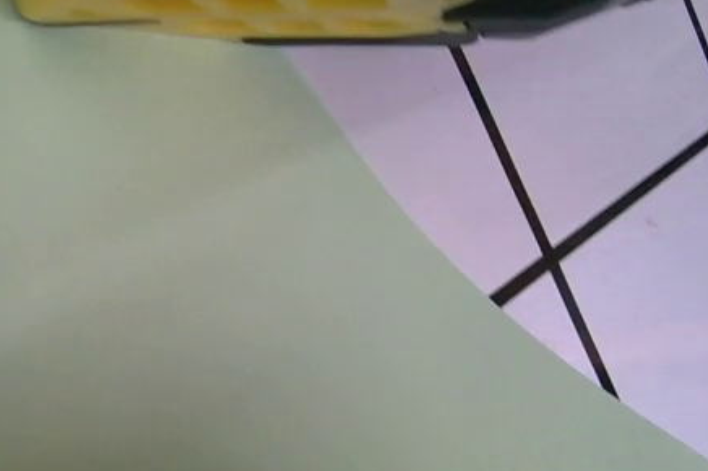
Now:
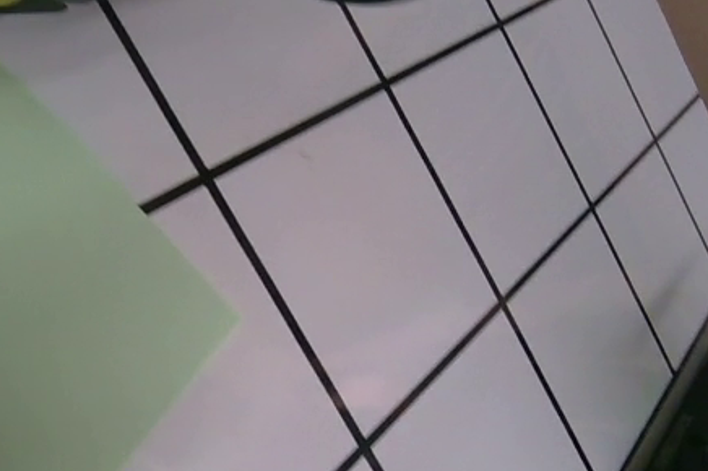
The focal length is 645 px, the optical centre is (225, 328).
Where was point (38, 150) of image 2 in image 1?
[369, 229]
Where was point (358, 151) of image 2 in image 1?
[705, 214]
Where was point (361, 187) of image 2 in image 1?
out of view
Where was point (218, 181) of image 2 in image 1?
[563, 263]
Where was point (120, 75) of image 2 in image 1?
[458, 120]
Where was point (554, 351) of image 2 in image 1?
out of view
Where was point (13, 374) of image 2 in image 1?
out of view
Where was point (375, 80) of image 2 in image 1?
out of view
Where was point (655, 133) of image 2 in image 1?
out of view
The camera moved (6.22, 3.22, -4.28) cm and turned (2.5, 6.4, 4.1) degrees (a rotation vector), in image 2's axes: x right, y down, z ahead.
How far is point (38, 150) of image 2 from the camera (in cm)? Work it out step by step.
Match in image 1: (369, 229)
Lens distortion: small
Without the rotation = (369, 229) rotated by (-2.5, -6.4, -4.1) degrees = (288, 252)
Shift in x = 288 − 38 = 250 px
Pixels from centre = 288 − 225 = 63 px
Depth = (focal length × move right − pixels from centre × move ahead) ÷ shift = (645 × 6.22 − 63 × (-4.28)) ÷ 250 = (4011.9 − (-269.64)) ÷ 250 = 4281.54 ÷ 250 = 17.1 cm
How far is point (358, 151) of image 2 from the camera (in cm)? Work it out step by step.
Match in image 1: (705, 214)
Lens distortion: small
Without the rotation = (705, 214) rotated by (-2.5, -6.4, -4.1) degrees = (591, 221)
Shift in x = 591 − 358 = 233 px
Pixels from centre = 591 − 225 = 366 px
Depth = (focal length × move right − pixels from centre × move ahead) ÷ shift = (645 × 6.22 − 366 × (-4.28)) ÷ 233 = (4011.9 − (-1566.48)) ÷ 233 = 5578.38 ÷ 233 = 23.9 cm
